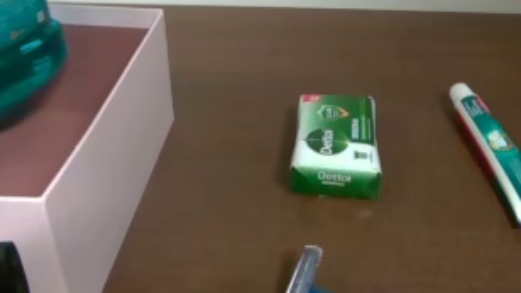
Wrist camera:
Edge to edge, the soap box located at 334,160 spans 5.3cm.
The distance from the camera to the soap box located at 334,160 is 34.6cm.
